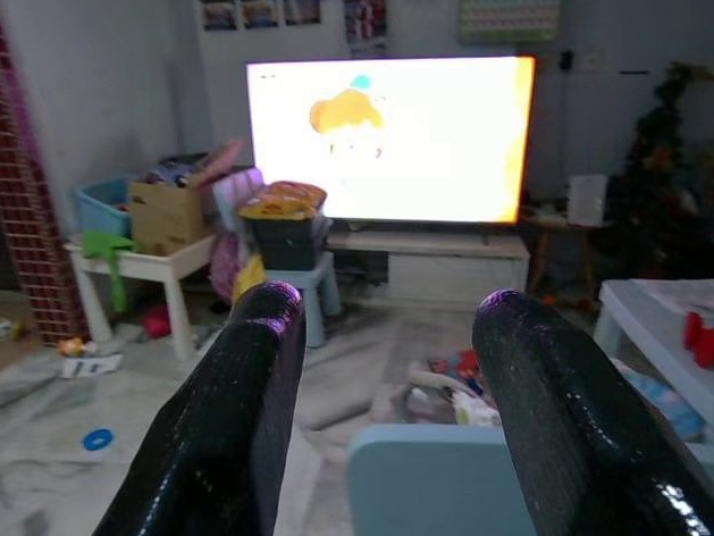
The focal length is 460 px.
Operator: Find which of the spot at <254, 371> and the spot at <401, 487> lies farther from the camera.
Robot: It's the spot at <401, 487>.
Operator: How far away does the spot at <677, 362> sit from the point where this was shot (millimetres)?
Robot: It's roughly 825 millimetres from the lens.
Operator: Estimate the camera's range to the spot at <523, 402>. Give it in millimetres.
Robot: Roughly 75 millimetres from the viewpoint.
